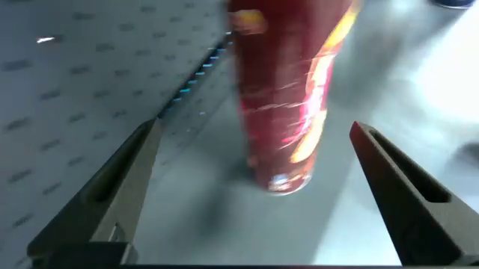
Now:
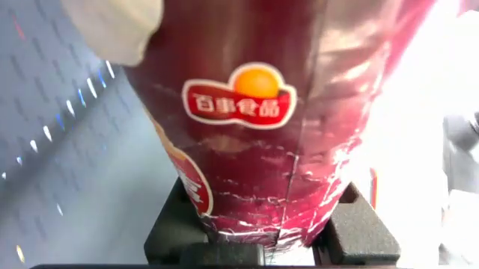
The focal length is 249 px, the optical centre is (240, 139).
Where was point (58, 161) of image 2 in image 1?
[182, 113]
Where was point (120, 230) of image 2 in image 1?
[227, 184]
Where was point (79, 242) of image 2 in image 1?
[191, 187]
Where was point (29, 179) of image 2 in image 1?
[163, 124]
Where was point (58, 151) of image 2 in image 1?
[184, 104]
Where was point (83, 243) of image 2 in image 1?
[194, 189]
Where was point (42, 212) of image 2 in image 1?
[166, 155]
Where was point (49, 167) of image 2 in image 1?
[176, 116]
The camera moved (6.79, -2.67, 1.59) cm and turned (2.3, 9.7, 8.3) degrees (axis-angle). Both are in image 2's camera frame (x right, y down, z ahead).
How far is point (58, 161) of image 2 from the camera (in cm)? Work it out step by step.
In image 1: (182, 113)
Lens distortion: small
Corrected for the turn = (182, 113) rotated by (-2.3, -9.7, -8.3) degrees = (133, 134)
Disparity in x = 133 - 58 = 75 px
Pixels from centre = 133 - 240 = -107 px
Depth = (focal length * move right - pixels from centre * move ahead) / disparity = (249 * 6.79 - (-107) * 1.59) / 75 = (1690.71 - (-170.13)) / 75 = 1860.84 / 75 = 24.8 cm
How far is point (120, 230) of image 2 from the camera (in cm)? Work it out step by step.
In image 1: (227, 184)
Lens distortion: small
Corrected for the turn = (227, 184) rotated by (-2.3, -9.7, -8.3) degrees = (191, 200)
Disparity in x = 191 - 120 = 71 px
Pixels from centre = 191 - 240 = -49 px
Depth = (focal length * move right - pixels from centre * move ahead) / disparity = (249 * 6.79 - (-49) * 1.59) / 71 = (1690.71 - (-77.91)) / 71 = 1768.62 / 71 = 24.9 cm
